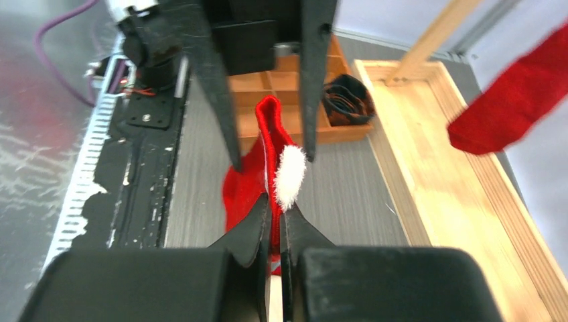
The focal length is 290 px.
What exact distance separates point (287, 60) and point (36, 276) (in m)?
0.513

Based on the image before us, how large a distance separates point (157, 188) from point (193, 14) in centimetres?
34.0

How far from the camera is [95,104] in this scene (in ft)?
1.526

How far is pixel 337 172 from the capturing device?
0.526 meters

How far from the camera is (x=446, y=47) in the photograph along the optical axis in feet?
2.705

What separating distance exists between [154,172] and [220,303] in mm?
450

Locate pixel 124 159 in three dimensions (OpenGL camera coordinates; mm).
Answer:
(-238, 8, -438)

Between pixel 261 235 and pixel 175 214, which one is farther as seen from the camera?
pixel 175 214

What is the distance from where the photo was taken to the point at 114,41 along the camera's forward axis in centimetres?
52.5

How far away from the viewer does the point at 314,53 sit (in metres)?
0.164

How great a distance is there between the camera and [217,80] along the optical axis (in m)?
0.167

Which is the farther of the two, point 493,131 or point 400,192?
point 400,192

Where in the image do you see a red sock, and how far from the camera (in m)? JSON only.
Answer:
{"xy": [248, 188], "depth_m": 0.188}

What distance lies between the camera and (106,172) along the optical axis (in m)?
0.423

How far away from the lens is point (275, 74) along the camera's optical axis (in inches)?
22.95

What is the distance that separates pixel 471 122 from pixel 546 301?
1.320 ft

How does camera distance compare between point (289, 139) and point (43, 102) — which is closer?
point (289, 139)

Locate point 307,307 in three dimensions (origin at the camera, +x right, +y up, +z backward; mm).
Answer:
(3, -16, -32)
